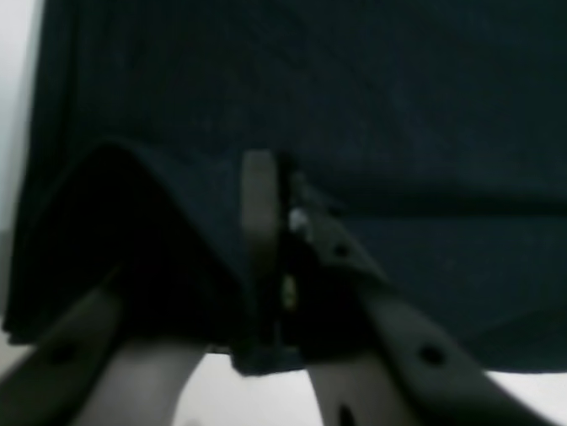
depth at the spot at pixel (262,405) ... 7.9 inches.
depth order the spot at pixel (16,24) vs the spot at pixel (371,80) - farther ... The spot at pixel (371,80).
the spot at pixel (214,132) distance to camera ... 6.8 inches.
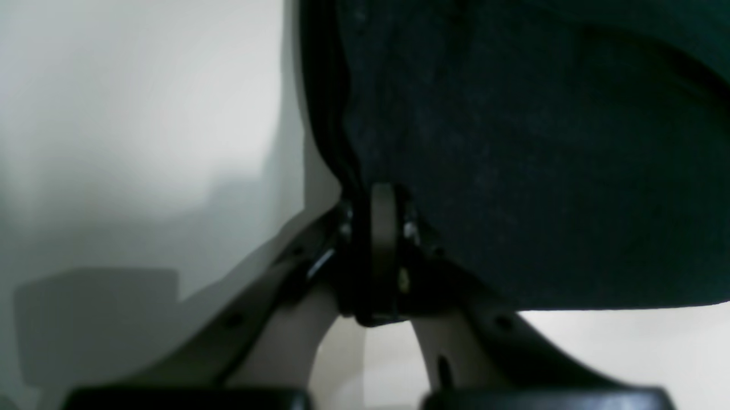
depth at the spot at pixel (628,316) ... 6.5 inches.
the spot at pixel (542,241) distance to camera ... 5.4 inches.
